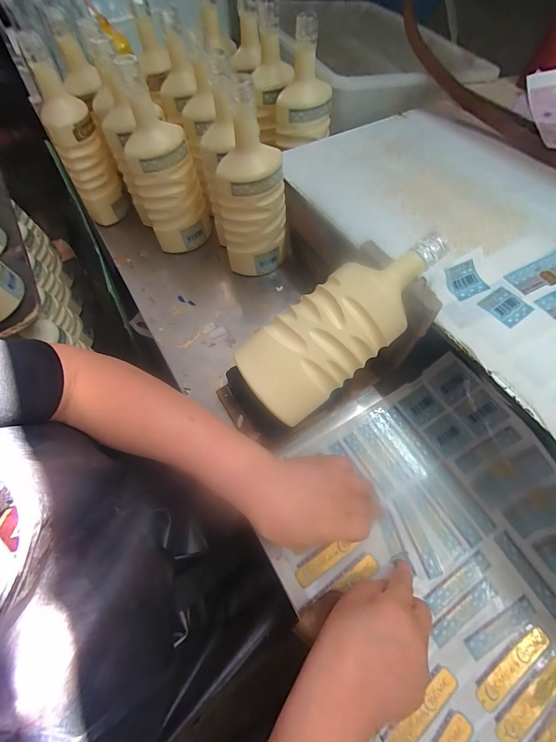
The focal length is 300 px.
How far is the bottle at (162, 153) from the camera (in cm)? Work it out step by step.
Edges: (126, 55), (188, 252)
Real span ≈ 32.8 cm
Span in the image = √((188 - 126)² + (252 - 55)²) = 207 px
Depth = focal length · real span / span in the image = 300 · 32.8 / 207 = 47.5 cm
